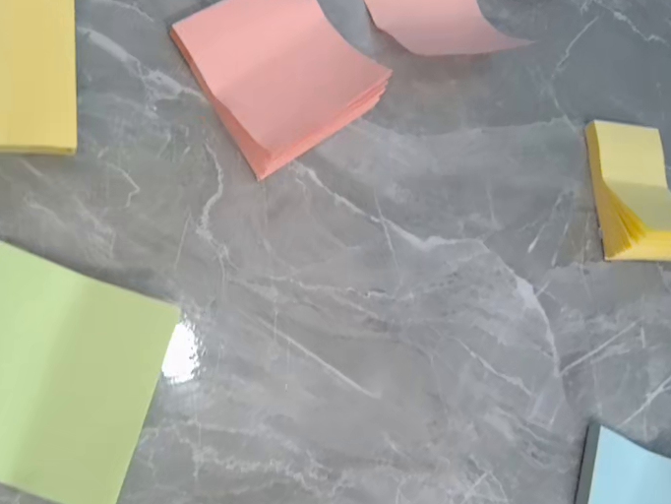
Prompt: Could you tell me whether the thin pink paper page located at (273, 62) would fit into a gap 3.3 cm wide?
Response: no

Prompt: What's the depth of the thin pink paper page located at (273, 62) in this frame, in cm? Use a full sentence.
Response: The thin pink paper page located at (273, 62) is at a depth of 31.6 cm.

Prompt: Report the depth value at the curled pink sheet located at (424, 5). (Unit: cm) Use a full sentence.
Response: The estimated depth of the curled pink sheet located at (424, 5) from the camera is 36.2 cm.

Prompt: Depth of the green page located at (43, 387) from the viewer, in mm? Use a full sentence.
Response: Looking through the camera, the green page located at (43, 387) is about 247 mm away.

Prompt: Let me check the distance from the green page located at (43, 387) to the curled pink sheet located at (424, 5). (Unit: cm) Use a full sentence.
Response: The real-world distance between the green page located at (43, 387) and the curled pink sheet located at (424, 5) is approximately 26.7 cm.

